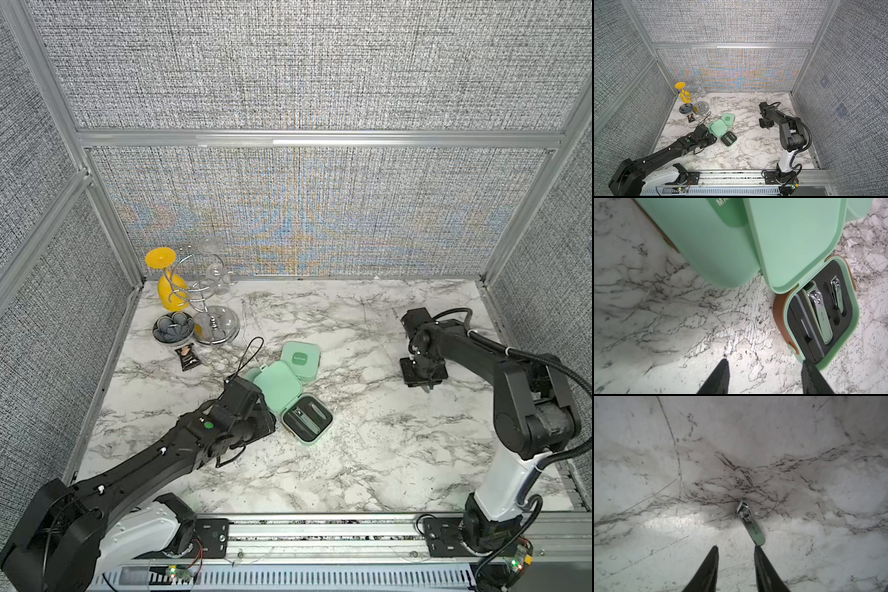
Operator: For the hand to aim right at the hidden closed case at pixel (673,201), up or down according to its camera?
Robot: Up
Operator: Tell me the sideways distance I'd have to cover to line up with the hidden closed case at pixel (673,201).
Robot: Left: 5.1 centimeters
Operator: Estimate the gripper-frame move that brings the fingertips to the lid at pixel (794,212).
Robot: Right: 2.4 centimeters, then up: 7.9 centimeters, then forward: 5.6 centimeters
